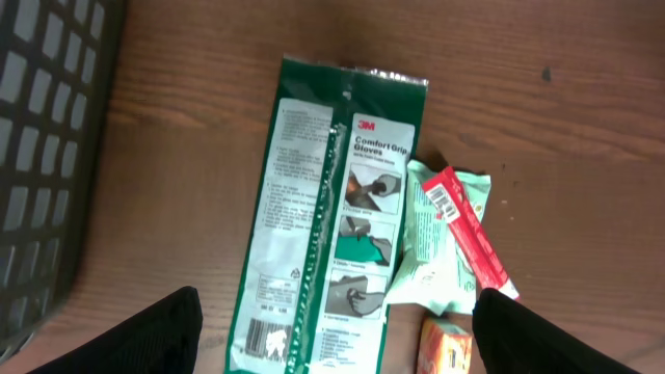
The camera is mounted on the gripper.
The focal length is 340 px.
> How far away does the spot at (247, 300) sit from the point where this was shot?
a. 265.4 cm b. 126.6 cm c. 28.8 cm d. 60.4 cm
c
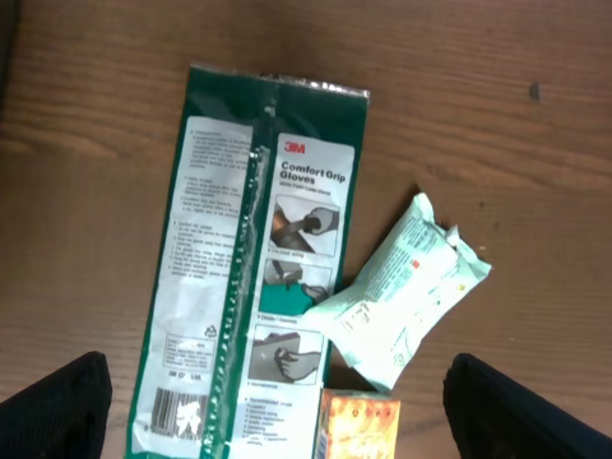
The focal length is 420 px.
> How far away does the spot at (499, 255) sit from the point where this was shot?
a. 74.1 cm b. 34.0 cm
b
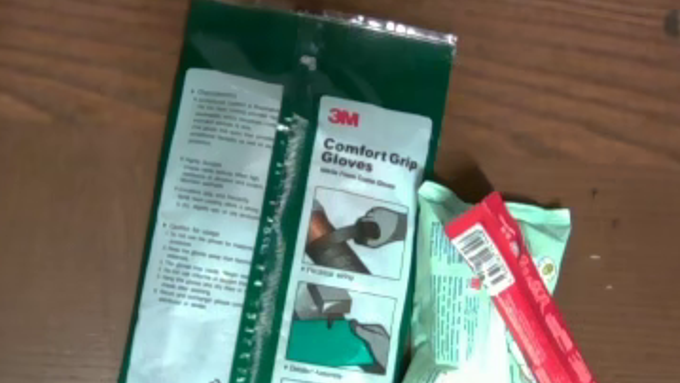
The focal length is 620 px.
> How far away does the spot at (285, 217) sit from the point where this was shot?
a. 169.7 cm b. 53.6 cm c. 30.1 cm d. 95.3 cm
c
